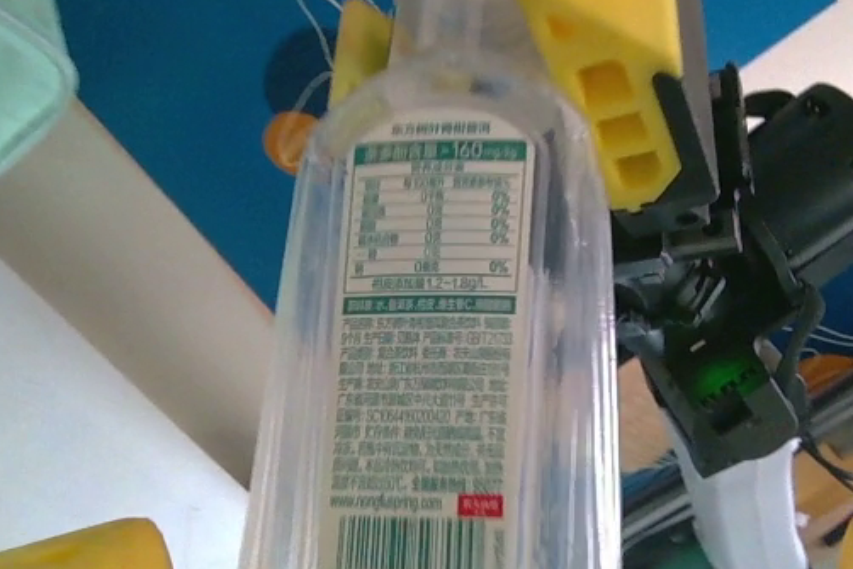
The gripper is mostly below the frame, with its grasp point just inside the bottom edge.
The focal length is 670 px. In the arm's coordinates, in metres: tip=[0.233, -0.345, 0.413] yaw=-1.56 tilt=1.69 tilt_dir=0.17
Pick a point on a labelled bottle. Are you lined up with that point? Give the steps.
Labelled bottle: pixel (439, 355)
Where the gripper would land if lowered straight down: (501, 551)
Error right in the image ≈ -0.026 m
Error up in the image ≈ 0.011 m
Image right, in the arm's axes = (cos(yaw), sin(yaw)) = (cos(-1.56), sin(-1.56)) = (0.011, -1.000)
Image up, in the arm's axes = (-sin(yaw), cos(yaw)) = (1.000, 0.011)
Move = error right × image right + error up × image up = -0.026 × (0.011, -1.000) + 0.011 × (1.000, 0.011) = (0.011, 0.026) m
Target = tip + move = (0.233, -0.345) + (0.011, 0.026) = (0.244, -0.319) m
Distance to move = √(0.011² + 0.026²) = 0.028 m
Lined up (within 0.02 m)? 0.028 ≥ 0.02, so no
